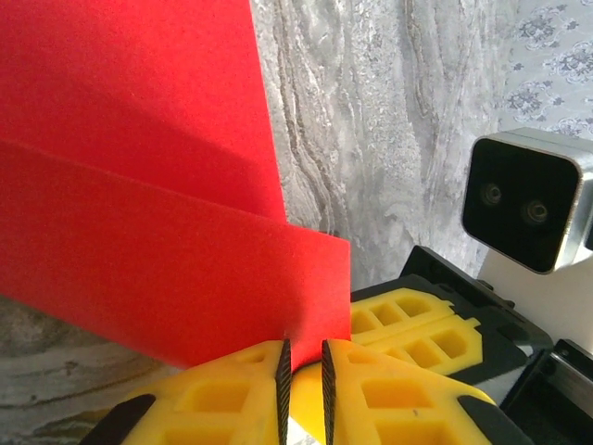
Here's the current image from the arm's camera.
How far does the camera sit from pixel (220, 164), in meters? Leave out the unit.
0.082

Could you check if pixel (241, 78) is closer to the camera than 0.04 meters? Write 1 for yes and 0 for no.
0

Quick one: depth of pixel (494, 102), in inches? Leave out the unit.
19.7

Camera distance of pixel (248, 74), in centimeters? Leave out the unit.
8.4

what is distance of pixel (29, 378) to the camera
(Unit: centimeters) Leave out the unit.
6.1

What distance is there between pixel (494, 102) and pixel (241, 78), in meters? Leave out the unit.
0.523

